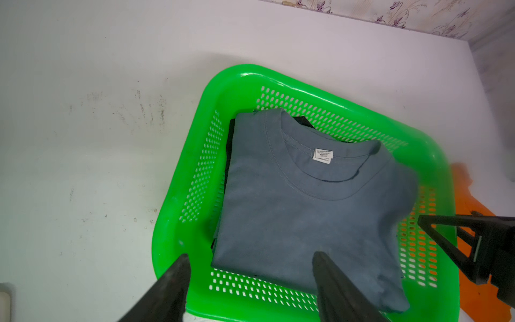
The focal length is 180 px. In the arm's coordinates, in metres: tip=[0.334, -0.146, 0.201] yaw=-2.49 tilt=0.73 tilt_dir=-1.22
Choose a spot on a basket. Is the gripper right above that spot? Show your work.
Basket: at (251, 75)
Spot straight below the gripper: (226, 226)
Error right in the image: about 0.021 m
Error up in the image: about 0.173 m
Image right, in the arm's axes = (cos(yaw), sin(yaw)) = (cos(-2.49), sin(-2.49)) = (-0.795, -0.606)
Image up, in the arm's axes = (-sin(yaw), cos(yaw)) = (0.606, -0.795)
Move = error right * image right + error up * image up = 0.021 * (-0.795, -0.606) + 0.173 * (0.606, -0.795) = (0.088, -0.150) m
Target = tip + move = (0.334, -0.146) + (0.088, -0.150) = (0.422, -0.296) m
Distance to move = sqrt(0.088^2 + (-0.150)^2) = 0.174 m
Lined up (within 0.02 m)? 0.174 >= 0.02, so no
